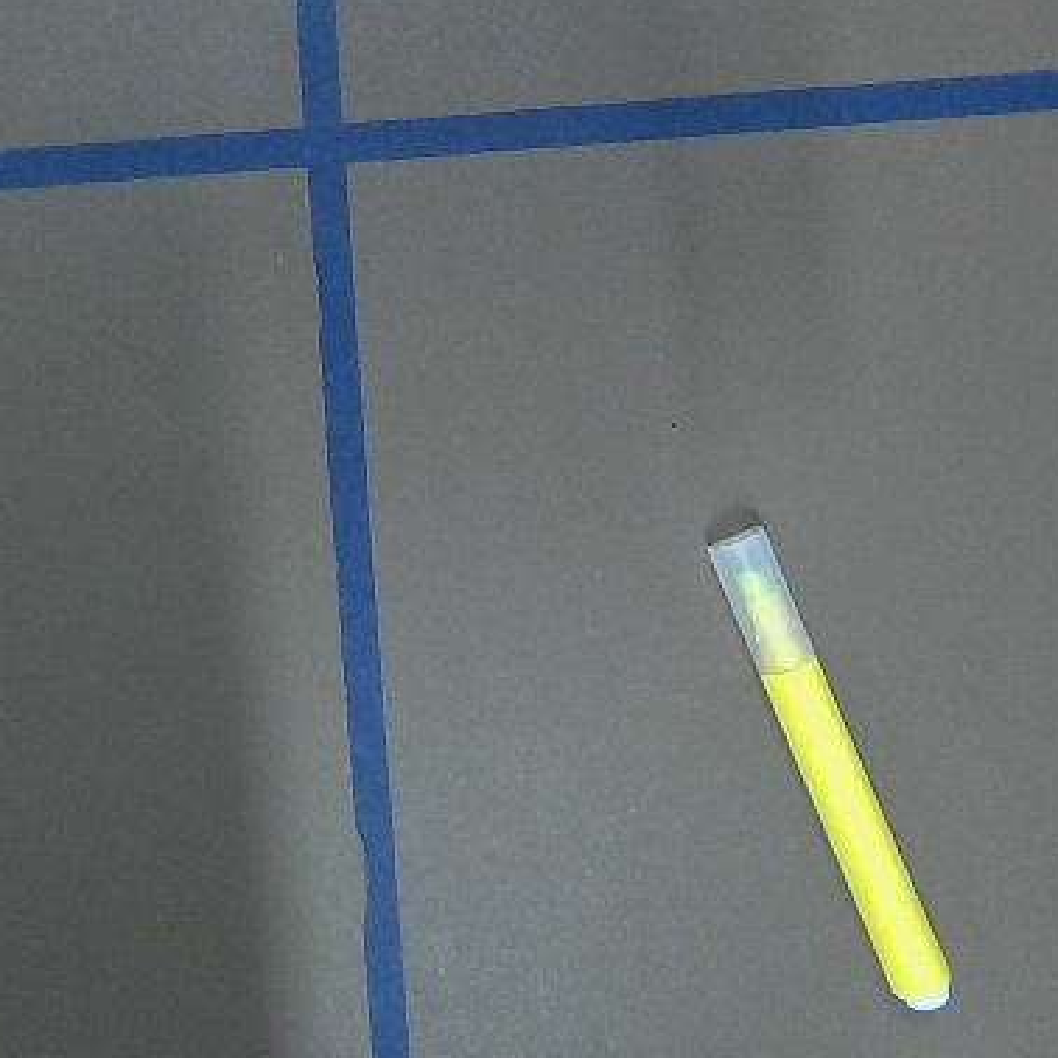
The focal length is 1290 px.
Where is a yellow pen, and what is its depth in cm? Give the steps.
Pixel: (835, 768)
Opposite edges: (733, 534), (932, 1009)
Size in the image = sqrt((932 - 733)**2 + (1009 - 534)**2) = 515 px
Actual size ~ 14.0 cm
Depth = focal length * actual size / size in the image = 1290 * 14.0 / 515 = 35.1 cm
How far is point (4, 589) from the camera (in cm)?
34.7
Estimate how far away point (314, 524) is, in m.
0.345
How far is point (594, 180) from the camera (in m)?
0.337
